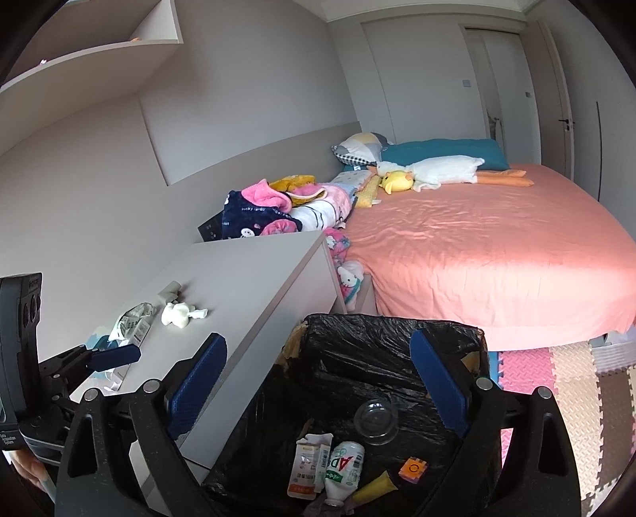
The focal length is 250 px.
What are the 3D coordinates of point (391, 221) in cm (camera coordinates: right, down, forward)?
(34.4, -21.8, 110.6)

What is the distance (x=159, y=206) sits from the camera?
2.044ft

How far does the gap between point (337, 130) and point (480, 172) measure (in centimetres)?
124.7

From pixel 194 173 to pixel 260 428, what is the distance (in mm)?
800

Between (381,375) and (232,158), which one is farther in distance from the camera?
(232,158)

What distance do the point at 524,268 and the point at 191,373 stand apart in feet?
3.10

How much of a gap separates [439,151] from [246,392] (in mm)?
1837

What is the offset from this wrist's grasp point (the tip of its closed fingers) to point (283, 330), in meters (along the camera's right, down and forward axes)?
(-0.059, 0.068, 0.266)

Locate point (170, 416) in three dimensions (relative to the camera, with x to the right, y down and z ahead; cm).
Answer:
(-5.0, 5.1, 6.0)

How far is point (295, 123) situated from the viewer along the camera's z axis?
133.1cm

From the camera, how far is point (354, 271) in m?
0.82

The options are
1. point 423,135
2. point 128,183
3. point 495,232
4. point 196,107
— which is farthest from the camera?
point 423,135

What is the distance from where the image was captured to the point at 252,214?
0.76 metres

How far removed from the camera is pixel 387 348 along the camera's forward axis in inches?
14.79

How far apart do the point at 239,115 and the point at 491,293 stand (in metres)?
1.25

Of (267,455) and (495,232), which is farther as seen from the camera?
(495,232)

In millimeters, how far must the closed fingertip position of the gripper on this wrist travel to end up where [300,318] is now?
322

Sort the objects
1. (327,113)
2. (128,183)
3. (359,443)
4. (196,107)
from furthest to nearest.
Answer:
1. (327,113)
2. (196,107)
3. (128,183)
4. (359,443)

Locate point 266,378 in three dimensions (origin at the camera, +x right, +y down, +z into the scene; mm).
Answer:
(-82, 172, 350)

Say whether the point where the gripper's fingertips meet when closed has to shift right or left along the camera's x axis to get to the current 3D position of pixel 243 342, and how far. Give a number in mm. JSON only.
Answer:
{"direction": "left", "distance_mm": 102}

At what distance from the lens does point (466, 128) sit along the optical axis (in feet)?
6.86

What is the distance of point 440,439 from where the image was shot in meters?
0.33

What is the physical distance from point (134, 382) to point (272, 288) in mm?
287

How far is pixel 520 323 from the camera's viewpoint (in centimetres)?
68.6

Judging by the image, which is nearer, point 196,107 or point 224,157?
point 196,107

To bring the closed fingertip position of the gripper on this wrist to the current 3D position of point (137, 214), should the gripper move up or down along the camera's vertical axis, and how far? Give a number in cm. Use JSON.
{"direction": "up", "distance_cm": 19.2}

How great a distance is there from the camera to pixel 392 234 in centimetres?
99.6
